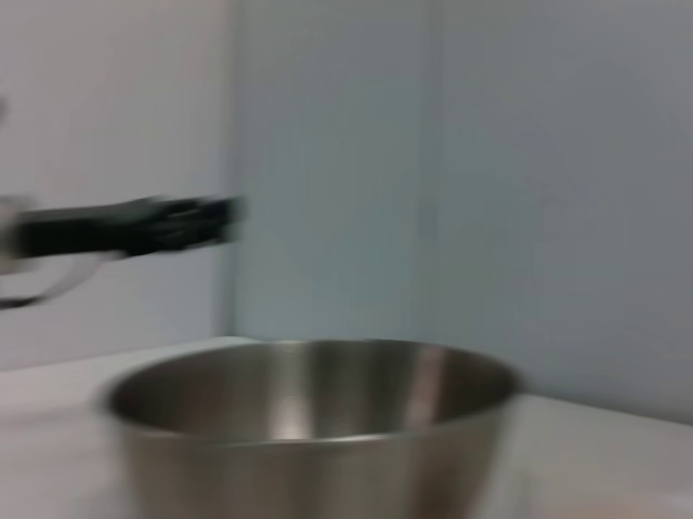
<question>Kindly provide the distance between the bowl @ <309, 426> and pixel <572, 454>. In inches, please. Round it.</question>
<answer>8</answer>
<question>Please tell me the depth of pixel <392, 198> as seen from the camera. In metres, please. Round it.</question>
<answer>0.80</answer>
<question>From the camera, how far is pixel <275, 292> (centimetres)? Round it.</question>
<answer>97</answer>
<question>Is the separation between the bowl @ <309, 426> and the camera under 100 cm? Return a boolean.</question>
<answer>true</answer>
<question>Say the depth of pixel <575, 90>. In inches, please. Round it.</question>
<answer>25</answer>
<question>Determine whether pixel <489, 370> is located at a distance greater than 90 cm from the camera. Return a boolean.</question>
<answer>false</answer>
